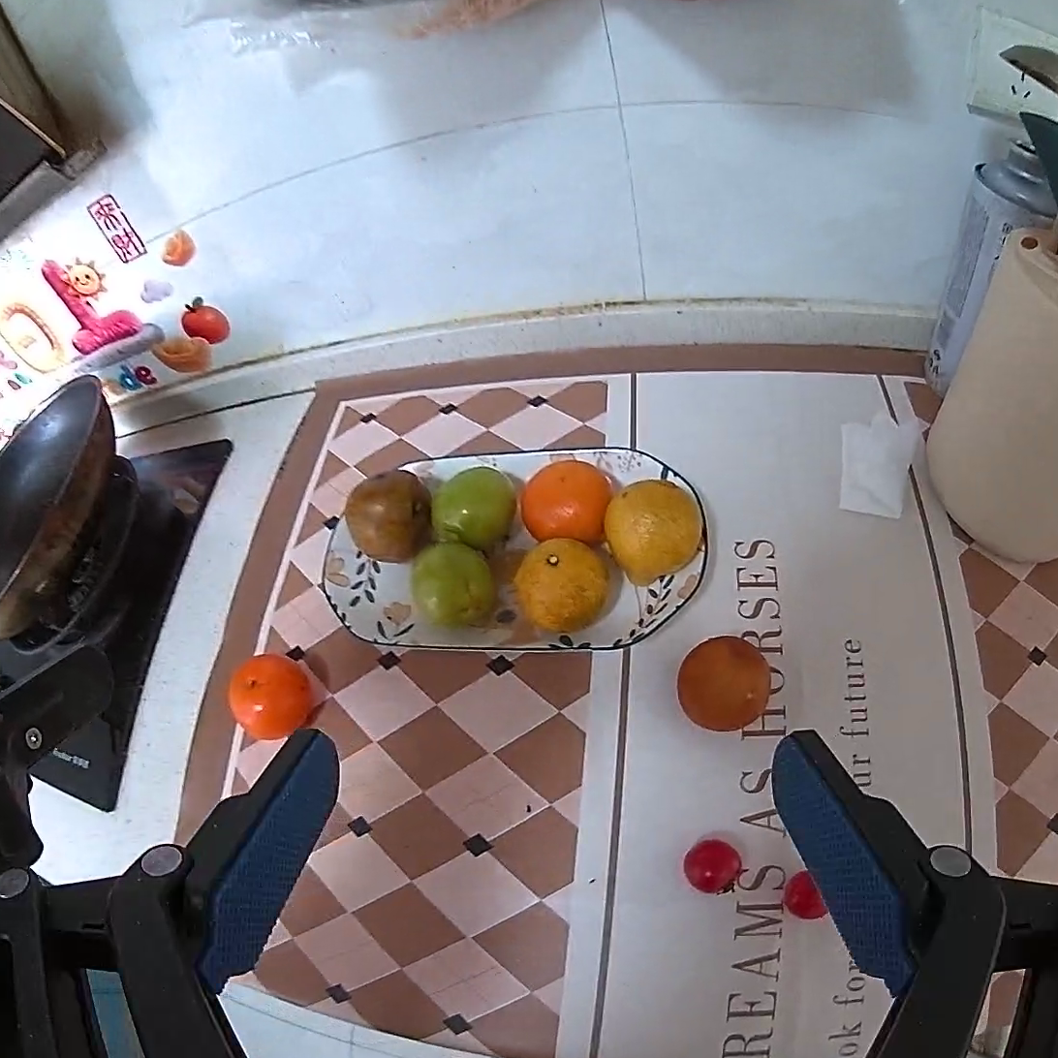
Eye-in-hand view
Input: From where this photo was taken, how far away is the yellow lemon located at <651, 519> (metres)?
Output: Somewhere near 0.352 m.
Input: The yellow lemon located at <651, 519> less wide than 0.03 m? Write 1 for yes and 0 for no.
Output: 0
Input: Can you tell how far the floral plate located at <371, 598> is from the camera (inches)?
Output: Close to 16.8 in.
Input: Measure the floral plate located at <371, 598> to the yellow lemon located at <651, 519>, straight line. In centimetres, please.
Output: My estimate is 21.3 cm.
